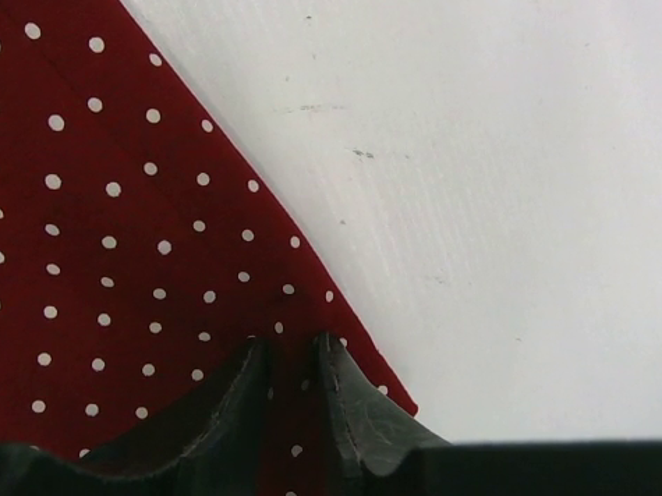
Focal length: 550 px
Question: I want to know how far pixel 364,158 is from pixel 523,184.
1) 2.0 inches 2) 3.7 inches
Answer: 1

Question: I want to know how far pixel 317,261 is from pixel 558,407.
1) 9.7 inches 2) 4.1 inches 3) 6.3 inches
Answer: 2

Question: I want to know how far pixel 254,148 is from pixel 163,429.
1) 5.3 inches 2) 1.8 inches 3) 3.1 inches
Answer: 3

Question: Check which of pixel 364,158 and pixel 558,407 is farther from the camera.
1) pixel 558,407 2) pixel 364,158
Answer: 1

Question: is pixel 163,429 behind pixel 562,186 depth-wise
1) No 2) Yes
Answer: 1

Question: What's the range from the camera to pixel 523,184?
1) 6.5 inches 2) 3.5 inches
Answer: 1

Question: Distance of pixel 317,261 from the lens?
1) 9.6 inches 2) 5.6 inches
Answer: 2

